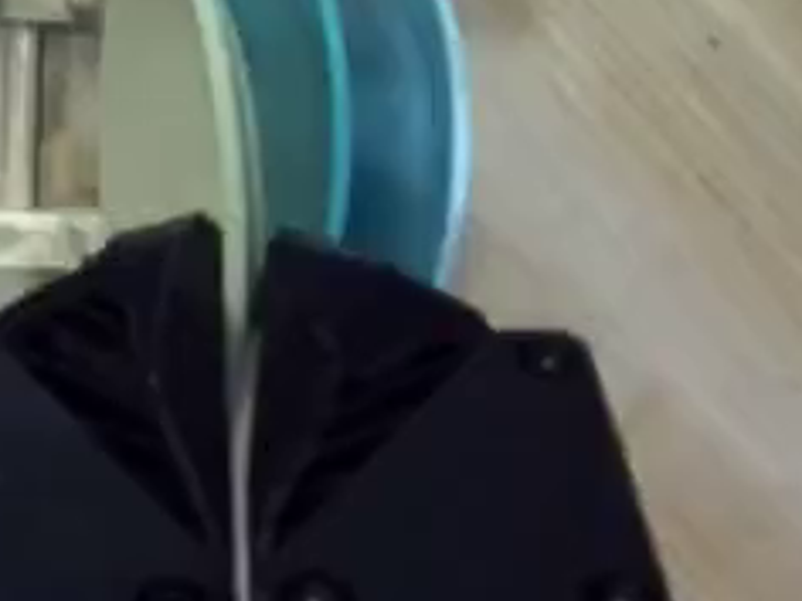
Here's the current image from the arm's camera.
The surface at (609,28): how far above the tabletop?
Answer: It's 0.0 centimetres up.
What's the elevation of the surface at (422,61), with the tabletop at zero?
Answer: It's 11.2 centimetres up.
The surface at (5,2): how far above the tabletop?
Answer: It's 1.5 centimetres up.
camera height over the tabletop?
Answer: It's 35.5 centimetres up.
